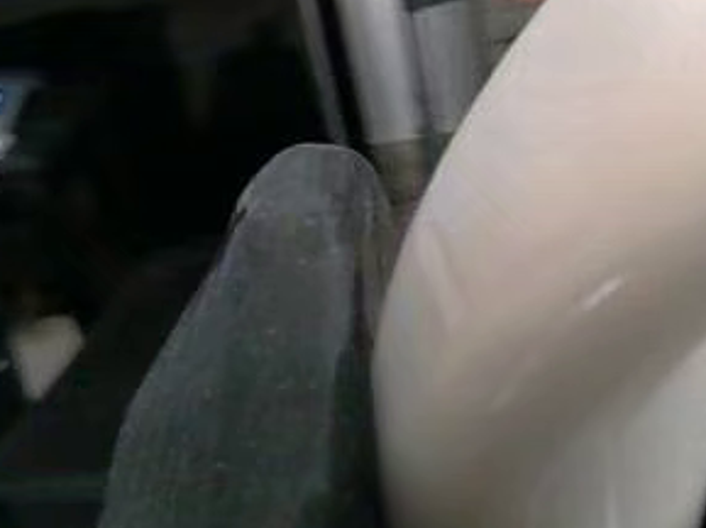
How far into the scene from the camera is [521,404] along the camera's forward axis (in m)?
0.06

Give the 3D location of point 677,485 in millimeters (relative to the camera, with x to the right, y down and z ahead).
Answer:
(21, 14, 64)

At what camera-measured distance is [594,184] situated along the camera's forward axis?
2.43 inches

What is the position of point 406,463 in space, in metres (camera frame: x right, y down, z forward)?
(0.004, 0.013, 0.065)

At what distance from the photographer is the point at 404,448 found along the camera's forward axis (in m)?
0.07

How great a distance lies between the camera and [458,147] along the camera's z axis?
0.224 ft

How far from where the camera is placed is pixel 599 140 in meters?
0.06

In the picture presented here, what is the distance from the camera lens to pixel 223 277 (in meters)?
0.07

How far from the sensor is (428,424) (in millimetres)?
63

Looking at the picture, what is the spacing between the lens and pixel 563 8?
68 millimetres

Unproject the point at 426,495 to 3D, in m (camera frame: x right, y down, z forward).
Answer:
(0.005, 0.015, 0.064)

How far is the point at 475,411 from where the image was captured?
0.205 feet
